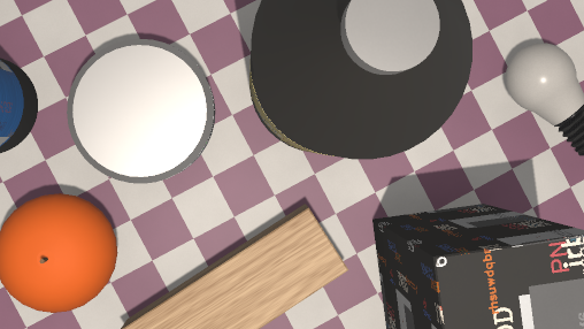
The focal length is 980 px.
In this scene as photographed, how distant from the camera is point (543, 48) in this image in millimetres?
586

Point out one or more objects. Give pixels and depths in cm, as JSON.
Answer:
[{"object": "block", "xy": [232, 298], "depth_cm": 57.7}, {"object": "box", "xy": [497, 306], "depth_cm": 41.7}]

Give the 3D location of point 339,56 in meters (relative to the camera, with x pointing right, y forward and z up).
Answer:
(0.016, 0.331, 0.036)

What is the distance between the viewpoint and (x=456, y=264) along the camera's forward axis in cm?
41.6

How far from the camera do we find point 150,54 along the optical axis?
1.888ft

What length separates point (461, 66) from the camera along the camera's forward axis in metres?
0.373

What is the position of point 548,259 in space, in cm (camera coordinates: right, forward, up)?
(11.0, 41.8, -4.1)

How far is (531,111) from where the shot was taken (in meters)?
0.600

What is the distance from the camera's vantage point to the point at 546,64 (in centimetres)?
57.9

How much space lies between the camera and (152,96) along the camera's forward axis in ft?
1.890

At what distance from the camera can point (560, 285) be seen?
0.418 metres
